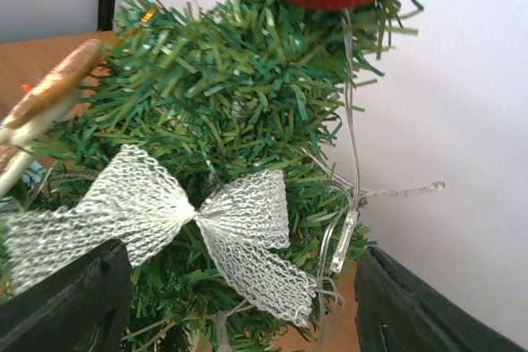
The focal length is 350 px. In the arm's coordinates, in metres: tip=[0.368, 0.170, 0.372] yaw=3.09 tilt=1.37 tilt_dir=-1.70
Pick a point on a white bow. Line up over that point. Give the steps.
White bow: at (137, 204)
Where the gripper would land: (208, 320)
Offset right in the image ≈ -0.034 m
Offset up in the image ≈ 0.033 m
Image right, in the arm's axes = (cos(yaw), sin(yaw)) = (cos(3.09), sin(3.09)) = (-0.999, 0.052)
Image up, in the arm's axes = (-sin(yaw), cos(yaw)) = (-0.052, -0.999)
Move = offset right × image right + offset up × image up = -0.034 × (-0.999, 0.052) + 0.033 × (-0.052, -0.999) = (0.032, -0.035) m
New position = tip + move = (0.368, 0.170) + (0.032, -0.035) = (0.400, 0.135) m
Length of the move = √(0.032² + (-0.035)²) = 0.047 m
Already lined up (within 0.02 m)? 0.047 ≥ 0.02, so no
